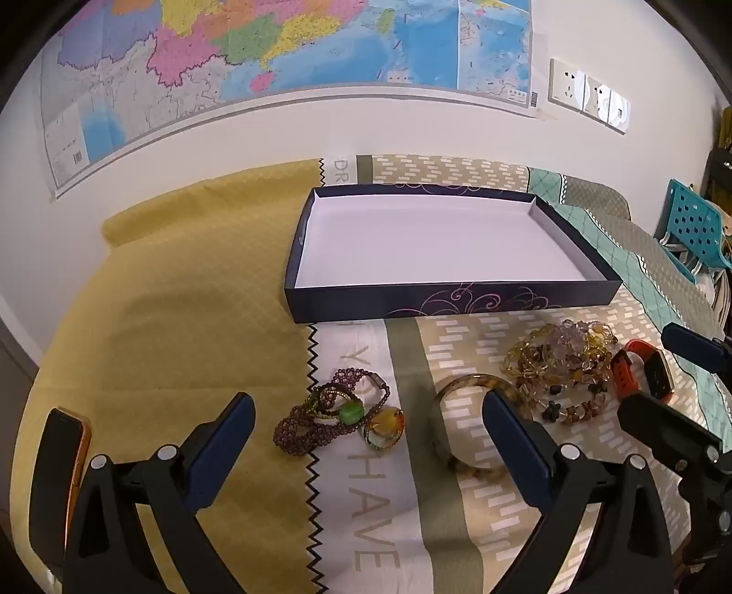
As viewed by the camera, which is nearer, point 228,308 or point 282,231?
point 228,308

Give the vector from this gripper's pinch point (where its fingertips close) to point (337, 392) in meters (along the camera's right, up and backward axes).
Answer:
(-0.016, -0.009, -0.024)

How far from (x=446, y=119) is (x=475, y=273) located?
10.96 inches

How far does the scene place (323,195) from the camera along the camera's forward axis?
0.31m

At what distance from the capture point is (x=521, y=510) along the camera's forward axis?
10.2 centimetres

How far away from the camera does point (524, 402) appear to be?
0.14 metres

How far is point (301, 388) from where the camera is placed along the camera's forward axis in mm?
160

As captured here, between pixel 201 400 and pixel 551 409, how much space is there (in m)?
0.22

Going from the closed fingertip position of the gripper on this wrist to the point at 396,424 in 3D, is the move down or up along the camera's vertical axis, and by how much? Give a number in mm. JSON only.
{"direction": "down", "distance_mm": 23}

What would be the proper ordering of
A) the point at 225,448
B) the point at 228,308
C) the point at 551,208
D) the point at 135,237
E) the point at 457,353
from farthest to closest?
the point at 135,237, the point at 551,208, the point at 228,308, the point at 457,353, the point at 225,448

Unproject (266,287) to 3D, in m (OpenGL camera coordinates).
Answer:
(-0.083, 0.023, -0.223)

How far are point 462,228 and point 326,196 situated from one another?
159mm

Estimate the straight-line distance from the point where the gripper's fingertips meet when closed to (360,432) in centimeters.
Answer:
3.0

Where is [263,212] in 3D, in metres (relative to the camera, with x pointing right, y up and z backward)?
(-0.135, 0.136, -0.335)

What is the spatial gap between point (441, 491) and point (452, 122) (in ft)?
1.47

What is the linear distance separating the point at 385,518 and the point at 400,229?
255 millimetres

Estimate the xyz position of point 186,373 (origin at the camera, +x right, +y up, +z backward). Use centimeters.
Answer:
(-12.5, -4.0, -16.3)

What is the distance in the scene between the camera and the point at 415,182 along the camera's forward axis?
0.38m

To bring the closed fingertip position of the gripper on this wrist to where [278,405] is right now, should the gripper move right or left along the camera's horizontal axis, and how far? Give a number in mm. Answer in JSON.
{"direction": "left", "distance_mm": 51}

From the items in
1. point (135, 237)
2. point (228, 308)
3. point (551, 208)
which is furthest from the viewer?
point (135, 237)

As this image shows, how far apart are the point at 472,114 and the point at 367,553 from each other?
1.654ft

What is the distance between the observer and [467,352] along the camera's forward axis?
17.6 centimetres

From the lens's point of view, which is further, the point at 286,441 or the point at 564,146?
the point at 564,146

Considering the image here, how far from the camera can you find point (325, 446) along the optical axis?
5.30 inches

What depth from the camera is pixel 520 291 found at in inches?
7.23

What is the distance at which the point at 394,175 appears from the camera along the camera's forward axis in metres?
0.37
